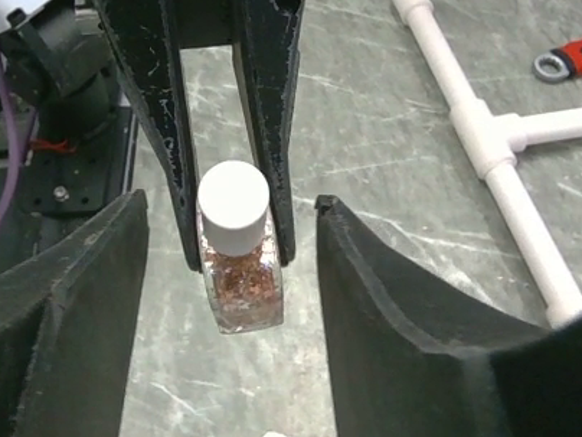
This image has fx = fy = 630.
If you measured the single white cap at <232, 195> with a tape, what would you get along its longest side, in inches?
About 1.0 inches, I think.
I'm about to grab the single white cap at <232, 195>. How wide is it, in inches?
Around 0.7 inches across.
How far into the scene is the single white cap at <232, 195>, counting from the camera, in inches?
Roughly 6.5 inches from the viewpoint.
